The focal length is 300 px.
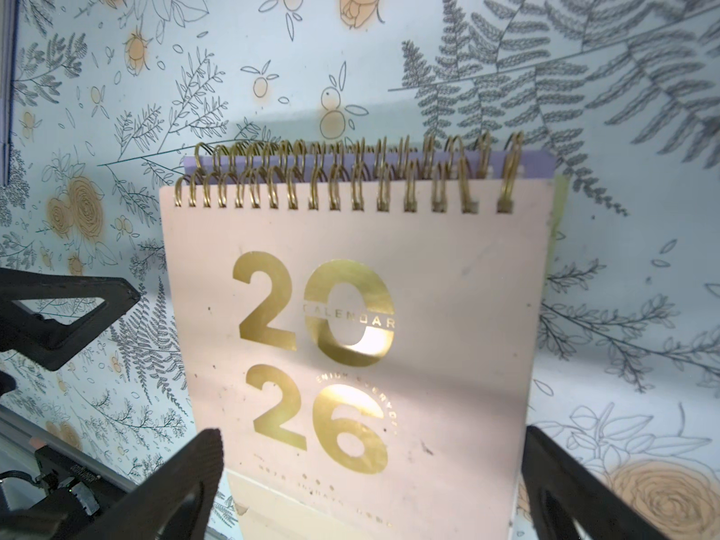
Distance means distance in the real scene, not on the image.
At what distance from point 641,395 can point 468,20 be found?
0.143 m

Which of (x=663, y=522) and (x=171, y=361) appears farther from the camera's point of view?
(x=171, y=361)

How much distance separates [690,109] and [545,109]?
3.9 cm

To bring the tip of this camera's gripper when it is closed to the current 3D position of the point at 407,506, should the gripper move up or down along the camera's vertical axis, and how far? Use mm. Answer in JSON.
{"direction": "down", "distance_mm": 33}

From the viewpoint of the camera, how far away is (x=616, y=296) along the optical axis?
0.107 metres

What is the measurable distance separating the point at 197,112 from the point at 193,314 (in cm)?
10.3

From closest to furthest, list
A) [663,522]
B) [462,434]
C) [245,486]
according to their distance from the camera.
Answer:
[462,434]
[663,522]
[245,486]

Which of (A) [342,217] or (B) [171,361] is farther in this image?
(B) [171,361]

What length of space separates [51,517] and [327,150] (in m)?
0.437

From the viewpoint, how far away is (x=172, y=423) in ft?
0.803

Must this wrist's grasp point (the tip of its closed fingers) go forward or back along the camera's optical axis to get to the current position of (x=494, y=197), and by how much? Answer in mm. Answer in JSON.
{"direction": "back", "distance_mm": 19}

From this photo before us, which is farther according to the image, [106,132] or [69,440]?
[69,440]

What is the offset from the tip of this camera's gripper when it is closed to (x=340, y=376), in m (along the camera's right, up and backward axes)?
(-0.009, 0.015, -0.016)

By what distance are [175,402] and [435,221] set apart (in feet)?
0.815

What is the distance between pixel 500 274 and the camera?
3.15 inches

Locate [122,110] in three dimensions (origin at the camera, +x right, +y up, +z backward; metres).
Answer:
(-0.146, 0.091, -0.189)

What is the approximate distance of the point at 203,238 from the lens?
124mm

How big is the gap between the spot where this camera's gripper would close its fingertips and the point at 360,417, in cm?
1.7

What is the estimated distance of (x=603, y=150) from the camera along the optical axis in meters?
0.100

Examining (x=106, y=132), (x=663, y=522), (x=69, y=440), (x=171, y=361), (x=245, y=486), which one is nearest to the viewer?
(x=663, y=522)

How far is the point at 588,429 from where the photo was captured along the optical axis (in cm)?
12.0

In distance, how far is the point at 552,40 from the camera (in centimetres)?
9.9

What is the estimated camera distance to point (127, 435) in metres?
0.280

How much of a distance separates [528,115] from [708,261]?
7.2cm

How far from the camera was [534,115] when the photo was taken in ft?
0.346

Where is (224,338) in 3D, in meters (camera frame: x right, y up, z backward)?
(-0.059, -0.028, -0.132)

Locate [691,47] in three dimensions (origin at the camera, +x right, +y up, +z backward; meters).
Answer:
(0.097, 0.061, -0.087)
